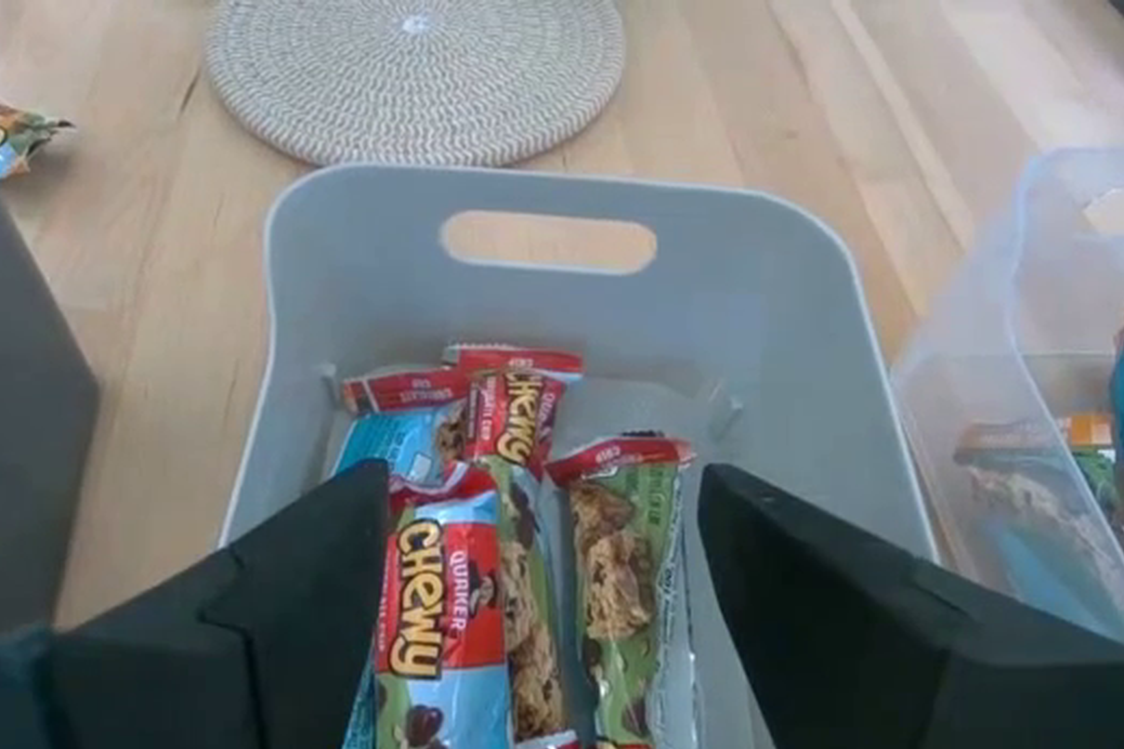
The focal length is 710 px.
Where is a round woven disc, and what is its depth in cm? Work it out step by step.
Position in the image: (427, 83)
Edges: (215, 82), (616, 82)
Size in the image = 616 - 215 = 401 px
Actual size: about 17.7 cm
Distance = focal length * actual size / size in the image = 710 * 17.7 / 401 = 31.3 cm
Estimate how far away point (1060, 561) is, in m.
0.172
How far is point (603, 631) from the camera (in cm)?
16.5
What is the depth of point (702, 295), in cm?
19.8
